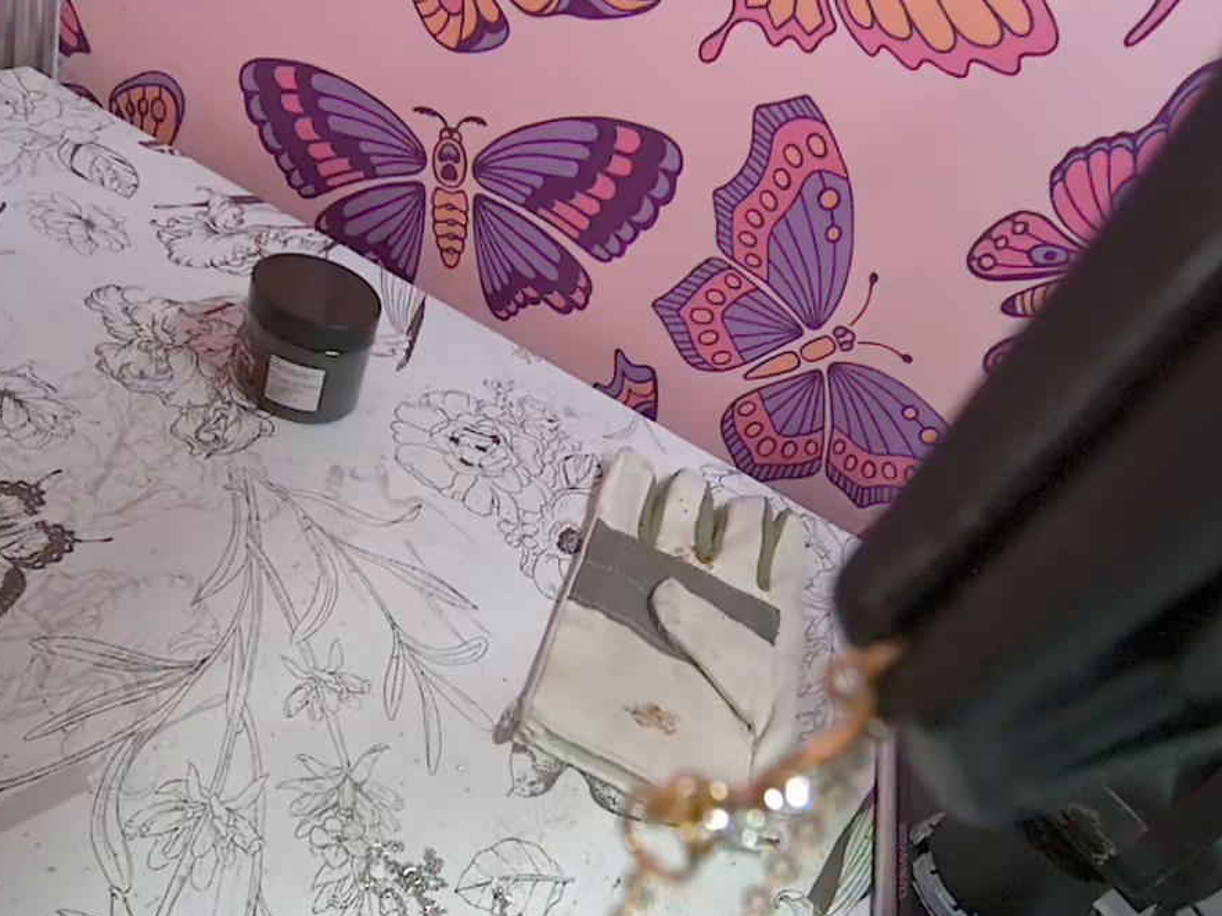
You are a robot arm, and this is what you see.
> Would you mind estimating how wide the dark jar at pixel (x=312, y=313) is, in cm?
6
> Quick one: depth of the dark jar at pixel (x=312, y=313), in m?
0.48
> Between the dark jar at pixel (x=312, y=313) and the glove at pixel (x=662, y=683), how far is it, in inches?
10
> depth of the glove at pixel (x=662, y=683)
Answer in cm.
47
